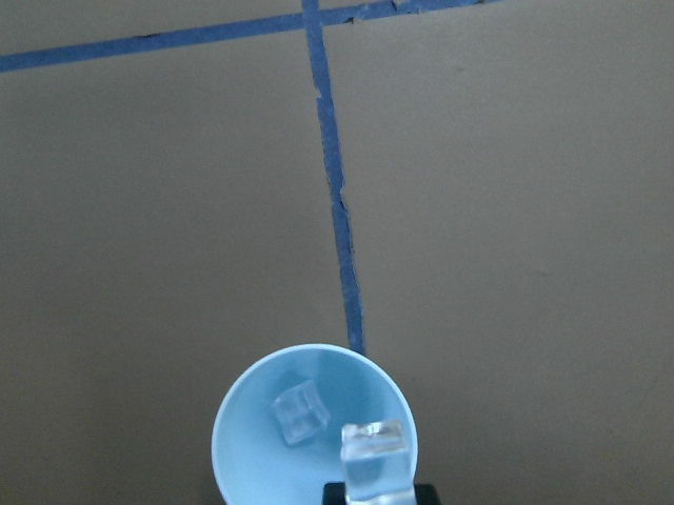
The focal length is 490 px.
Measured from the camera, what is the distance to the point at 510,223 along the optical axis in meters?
0.273

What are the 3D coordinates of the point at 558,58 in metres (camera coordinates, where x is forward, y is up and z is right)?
(0.280, 0.111, 0.127)

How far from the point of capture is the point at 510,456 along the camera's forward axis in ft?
0.864

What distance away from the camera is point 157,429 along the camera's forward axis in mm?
263

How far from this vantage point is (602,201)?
27.4 centimetres

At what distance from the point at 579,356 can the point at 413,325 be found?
9.3cm

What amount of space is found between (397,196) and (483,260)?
6.0 centimetres

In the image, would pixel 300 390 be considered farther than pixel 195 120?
No

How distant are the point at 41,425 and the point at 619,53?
38.6cm

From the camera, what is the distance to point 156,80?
278 mm

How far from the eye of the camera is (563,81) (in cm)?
27.9

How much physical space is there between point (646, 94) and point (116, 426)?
0.350 metres

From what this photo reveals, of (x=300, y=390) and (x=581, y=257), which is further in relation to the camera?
(x=581, y=257)

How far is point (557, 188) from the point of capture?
274 millimetres

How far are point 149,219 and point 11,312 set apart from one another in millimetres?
91

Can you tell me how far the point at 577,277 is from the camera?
0.889ft

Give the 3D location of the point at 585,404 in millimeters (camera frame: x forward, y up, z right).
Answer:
(266, -84, 135)

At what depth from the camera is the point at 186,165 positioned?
0.900 feet

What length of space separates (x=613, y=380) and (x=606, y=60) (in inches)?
7.15

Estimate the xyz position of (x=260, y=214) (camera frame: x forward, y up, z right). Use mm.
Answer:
(272, 21, -43)
